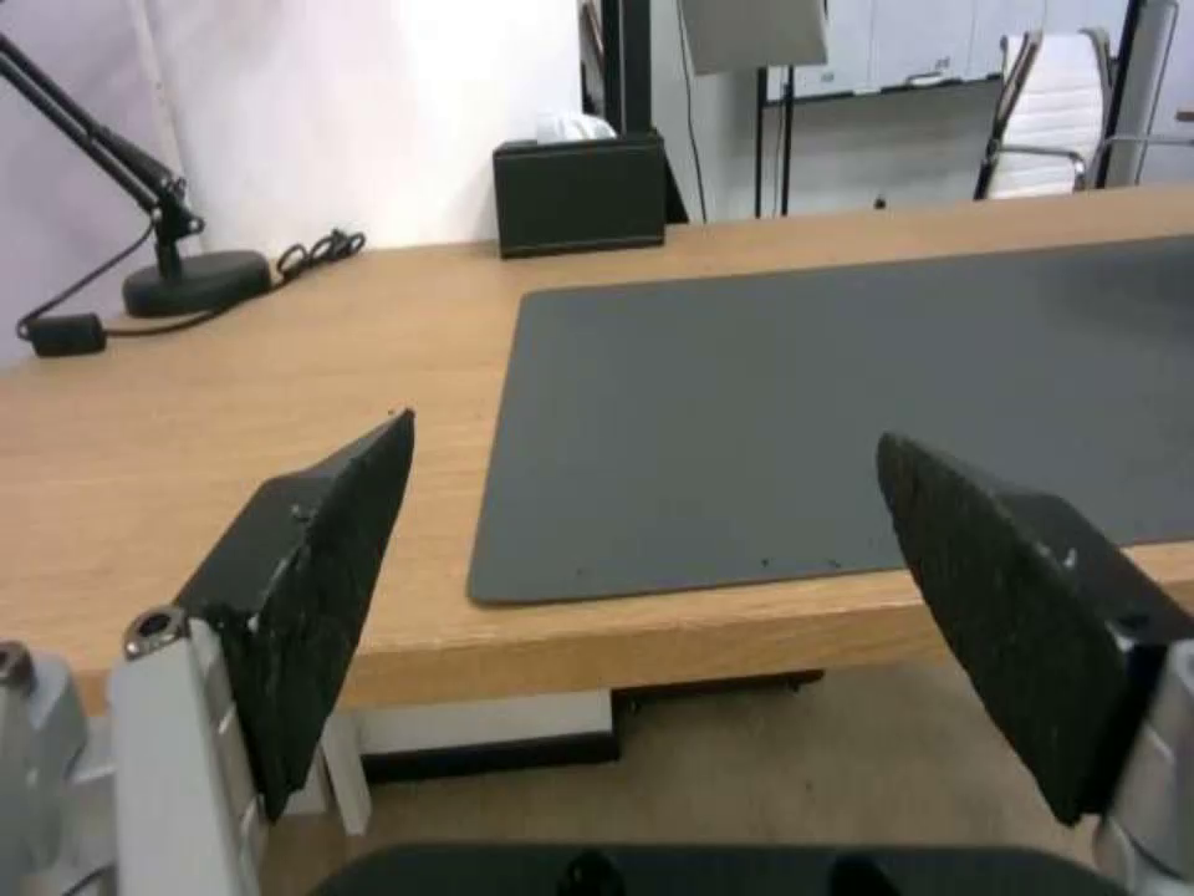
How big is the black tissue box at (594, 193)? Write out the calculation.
Actual span ≈ 19.7 cm
Edge pixels: (497, 201), (664, 189)
Apparent span = √((664 − 497)² + (201 − 189)²) = 167 px
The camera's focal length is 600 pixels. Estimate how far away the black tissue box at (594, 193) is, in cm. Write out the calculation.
Distance from the camera = focal length × actual span ÷ apparent span = 600 × 19.7 ÷ 167 = 70.8 cm
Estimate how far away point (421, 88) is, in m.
0.783
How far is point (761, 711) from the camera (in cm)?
124.6
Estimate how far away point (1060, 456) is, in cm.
30.6
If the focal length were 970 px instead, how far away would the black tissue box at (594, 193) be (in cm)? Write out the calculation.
Distance from the camera = focal length × actual span ÷ apparent span = 970 × 19.7 ÷ 167 = 114.4 cm
